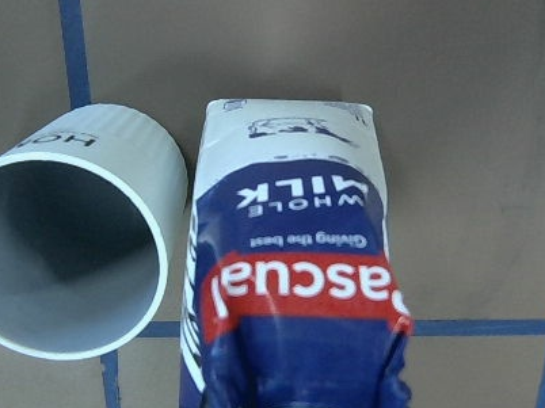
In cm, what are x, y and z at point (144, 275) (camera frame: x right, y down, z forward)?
(-5.7, 3.2, 28.1)

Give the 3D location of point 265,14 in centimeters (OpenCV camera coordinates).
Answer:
(-0.3, -8.6, 28.3)

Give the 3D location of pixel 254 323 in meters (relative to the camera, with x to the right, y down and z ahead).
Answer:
(-0.004, 0.027, 0.142)

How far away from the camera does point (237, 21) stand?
284mm

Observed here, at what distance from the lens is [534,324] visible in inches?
13.38

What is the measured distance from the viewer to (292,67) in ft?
0.955

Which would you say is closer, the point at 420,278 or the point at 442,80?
the point at 442,80

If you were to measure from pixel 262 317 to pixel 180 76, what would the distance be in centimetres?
17.9

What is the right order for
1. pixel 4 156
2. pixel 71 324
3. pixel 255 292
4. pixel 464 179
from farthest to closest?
pixel 464 179 → pixel 71 324 → pixel 4 156 → pixel 255 292

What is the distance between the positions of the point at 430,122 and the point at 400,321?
6.98 inches

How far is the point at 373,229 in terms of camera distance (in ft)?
0.533

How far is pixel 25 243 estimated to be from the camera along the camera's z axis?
28.1 centimetres

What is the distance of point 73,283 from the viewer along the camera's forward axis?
284mm

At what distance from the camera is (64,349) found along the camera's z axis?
0.240 metres

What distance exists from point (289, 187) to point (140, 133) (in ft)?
0.383

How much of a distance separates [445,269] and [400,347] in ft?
0.649

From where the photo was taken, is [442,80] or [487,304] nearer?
[442,80]

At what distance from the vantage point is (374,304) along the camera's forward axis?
14.3 centimetres

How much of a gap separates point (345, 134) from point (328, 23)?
0.301ft

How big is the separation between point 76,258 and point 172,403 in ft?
0.368

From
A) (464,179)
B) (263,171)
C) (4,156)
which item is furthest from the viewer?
(464,179)

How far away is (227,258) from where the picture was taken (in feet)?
0.510

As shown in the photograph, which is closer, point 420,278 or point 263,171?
point 263,171
